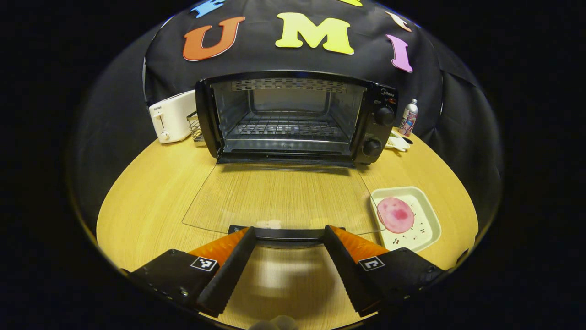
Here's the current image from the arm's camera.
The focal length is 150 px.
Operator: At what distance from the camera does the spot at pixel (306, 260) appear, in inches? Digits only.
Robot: 5.5
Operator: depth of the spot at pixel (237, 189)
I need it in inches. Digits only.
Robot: 8.8
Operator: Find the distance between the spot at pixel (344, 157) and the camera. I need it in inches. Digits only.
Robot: 10.0
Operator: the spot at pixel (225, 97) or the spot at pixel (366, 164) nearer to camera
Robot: spot at pixel (225, 97)
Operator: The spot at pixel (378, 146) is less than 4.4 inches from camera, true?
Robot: no
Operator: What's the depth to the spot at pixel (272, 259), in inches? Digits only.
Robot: 5.5
